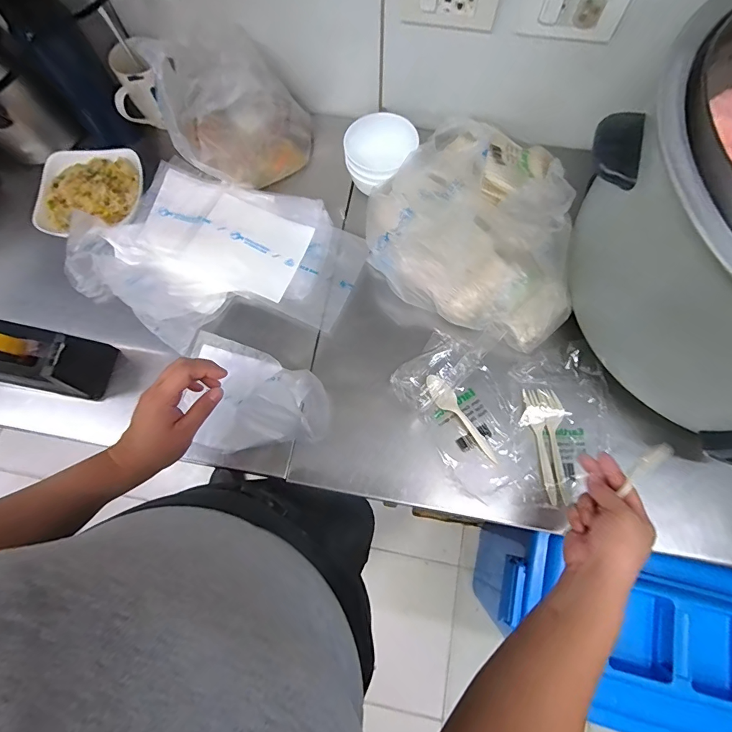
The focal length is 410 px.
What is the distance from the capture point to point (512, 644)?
37.1 centimetres

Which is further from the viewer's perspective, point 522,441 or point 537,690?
point 522,441

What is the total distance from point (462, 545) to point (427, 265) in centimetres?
106.2

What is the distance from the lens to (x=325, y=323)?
58.6 cm

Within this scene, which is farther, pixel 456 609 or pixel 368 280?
pixel 456 609

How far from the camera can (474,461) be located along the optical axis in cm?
52.5

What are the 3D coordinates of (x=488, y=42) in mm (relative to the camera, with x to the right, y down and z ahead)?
(206, -542, 679)

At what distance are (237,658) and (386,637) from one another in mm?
1280

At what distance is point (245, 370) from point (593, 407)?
46.5 centimetres

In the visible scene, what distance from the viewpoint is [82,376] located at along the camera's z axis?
1.685 ft

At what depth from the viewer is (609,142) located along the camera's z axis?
396 millimetres

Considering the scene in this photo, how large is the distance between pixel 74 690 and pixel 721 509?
669 mm

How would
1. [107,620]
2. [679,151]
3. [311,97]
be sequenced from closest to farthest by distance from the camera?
[107,620] < [679,151] < [311,97]

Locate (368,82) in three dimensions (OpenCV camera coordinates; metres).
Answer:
(0.004, -0.556, 0.795)

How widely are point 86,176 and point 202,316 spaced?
290 mm

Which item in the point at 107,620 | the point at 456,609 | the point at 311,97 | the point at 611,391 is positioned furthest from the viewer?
the point at 456,609

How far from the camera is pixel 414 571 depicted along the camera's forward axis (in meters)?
1.303

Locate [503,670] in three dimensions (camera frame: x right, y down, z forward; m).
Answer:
(0.122, 0.270, 0.359)

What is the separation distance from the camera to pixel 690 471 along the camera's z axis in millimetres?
529

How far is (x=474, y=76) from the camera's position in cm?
72.1

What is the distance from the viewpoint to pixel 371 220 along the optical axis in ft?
1.825

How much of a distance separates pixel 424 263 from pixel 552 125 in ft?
1.659

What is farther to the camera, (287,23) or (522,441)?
(287,23)
